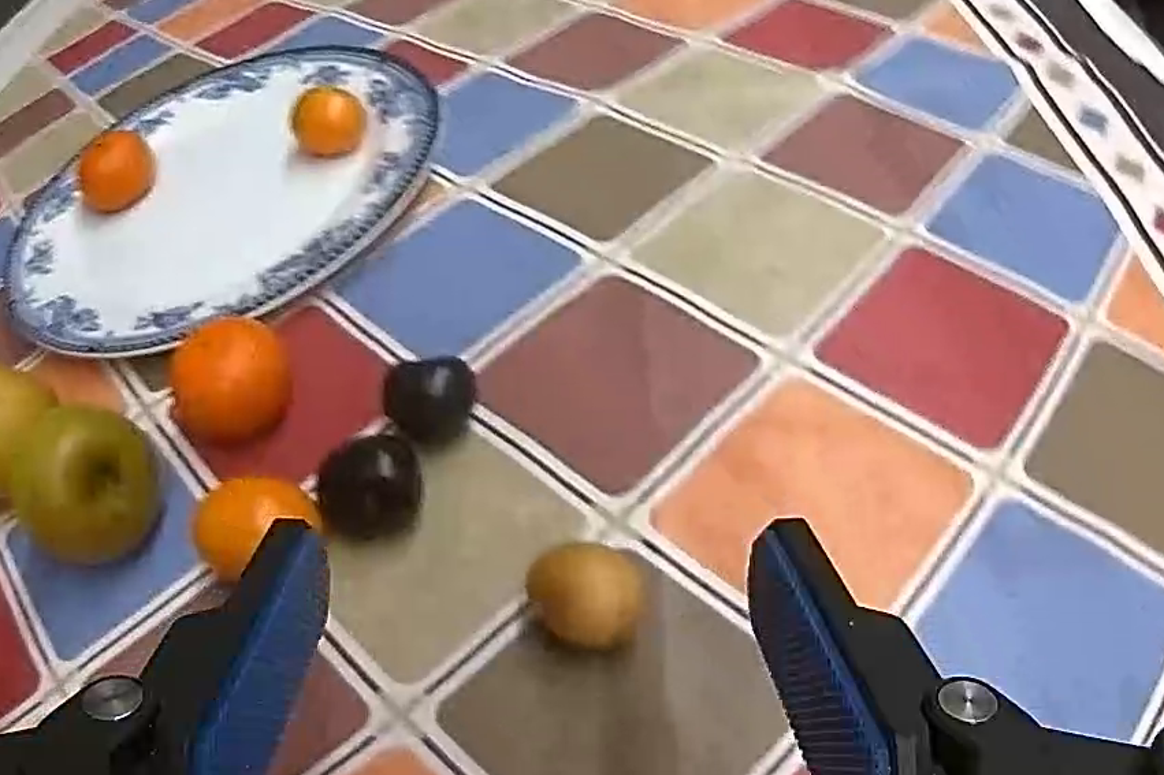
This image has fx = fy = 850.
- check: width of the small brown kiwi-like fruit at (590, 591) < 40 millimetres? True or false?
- True.
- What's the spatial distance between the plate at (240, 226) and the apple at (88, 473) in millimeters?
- 152 millimetres.
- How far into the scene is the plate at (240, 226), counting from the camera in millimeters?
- 341 millimetres.
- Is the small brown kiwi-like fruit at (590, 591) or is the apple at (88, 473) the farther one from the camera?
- The apple.
